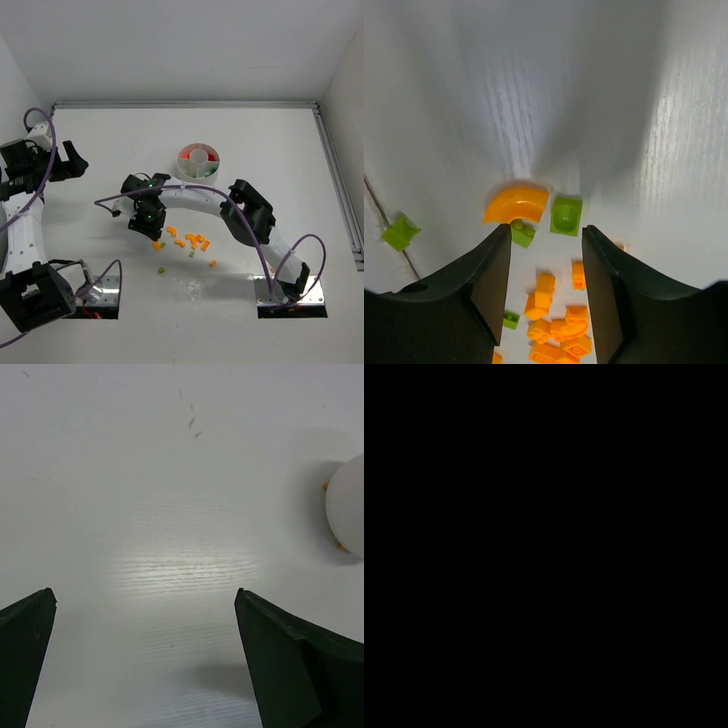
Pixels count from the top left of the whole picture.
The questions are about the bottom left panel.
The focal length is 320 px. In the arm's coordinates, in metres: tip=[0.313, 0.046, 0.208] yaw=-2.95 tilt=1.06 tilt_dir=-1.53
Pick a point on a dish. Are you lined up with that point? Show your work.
Dish: pixel (360, 509)
Spot straight below the gripper: (103, 605)
Offset right in the picture ~ 0.287 m
Offset up in the picture ~ 0.106 m
Picture right, in the arm's axes = (cos(yaw), sin(yaw)) = (cos(-2.95), sin(-2.95)) = (-0.982, -0.190)
Picture up, in the arm's axes = (-sin(yaw), cos(yaw)) = (0.190, -0.982)
Move = offset right * picture right + offset up * picture up = 0.287 * (-0.982, -0.190) + 0.106 * (0.190, -0.982) = (-0.262, -0.159) m
Goal = tip + move = (0.313, 0.046) + (-0.262, -0.159) = (0.051, -0.113) m
Distance to move = sqrt((-0.262)**2 + (-0.159)**2) = 0.306 m
Lined up (within 0.02 m)? 0.306 >= 0.02, so no
